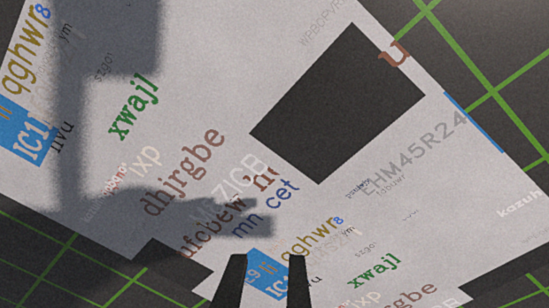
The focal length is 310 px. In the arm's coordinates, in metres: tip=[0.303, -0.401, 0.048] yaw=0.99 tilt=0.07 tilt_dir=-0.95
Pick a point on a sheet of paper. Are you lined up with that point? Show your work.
Sheet of paper: pixel (251, 132)
Where the gripper would land: (279, 183)
Error right in the image ~ -0.013 m
Error up in the image ~ 0.031 m
Image right, in the arm's axes = (cos(yaw), sin(yaw)) = (cos(0.99), sin(0.99)) = (0.549, 0.836)
Image up, in the arm's axes = (-sin(yaw), cos(yaw)) = (-0.836, 0.549)
Move = error right * image right + error up * image up = -0.013 * (0.549, 0.836) + 0.031 * (-0.836, 0.549) = (-0.033, 0.006) m
Target = tip + move = (0.303, -0.401) + (-0.033, 0.006) = (0.270, -0.395) m
Length of the move = sqrt((-0.033)**2 + 0.006**2) = 0.034 m
Lined up (within 0.02 m)? 0.034 >= 0.02, so no
